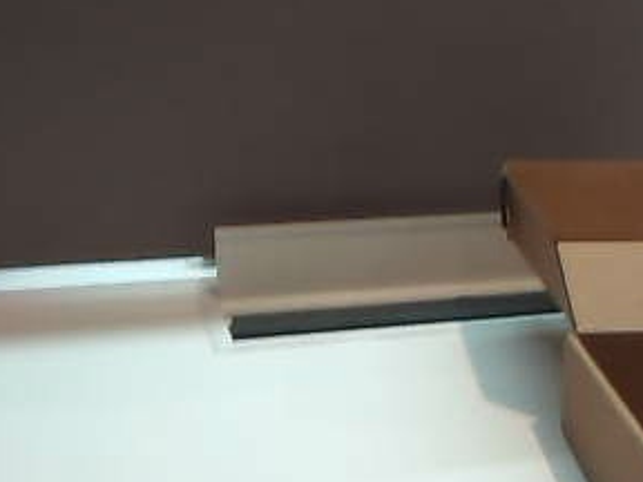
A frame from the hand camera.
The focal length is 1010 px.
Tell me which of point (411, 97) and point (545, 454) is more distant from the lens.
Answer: Point (411, 97) lies farther out.
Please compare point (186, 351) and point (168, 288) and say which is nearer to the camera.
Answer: That would be point (186, 351).
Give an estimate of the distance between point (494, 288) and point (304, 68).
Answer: About 22.7 centimetres.
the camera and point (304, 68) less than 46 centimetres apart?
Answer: Nope.
